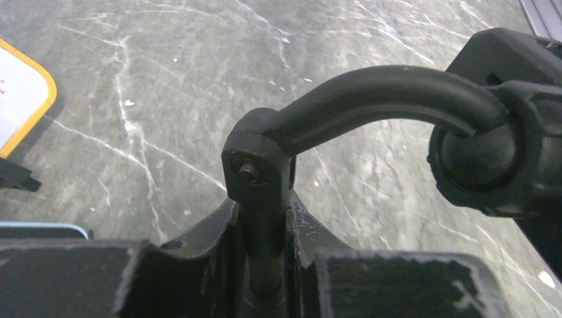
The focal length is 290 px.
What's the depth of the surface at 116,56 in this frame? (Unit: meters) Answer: 0.327 meters.
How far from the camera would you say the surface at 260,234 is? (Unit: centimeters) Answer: 10.7 centimeters.
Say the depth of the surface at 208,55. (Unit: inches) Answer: 13.1 inches.
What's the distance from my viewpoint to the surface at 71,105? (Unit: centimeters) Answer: 28.4 centimeters.
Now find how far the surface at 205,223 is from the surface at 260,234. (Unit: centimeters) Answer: 2.1 centimeters.
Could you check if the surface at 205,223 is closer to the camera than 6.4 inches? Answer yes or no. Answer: Yes.
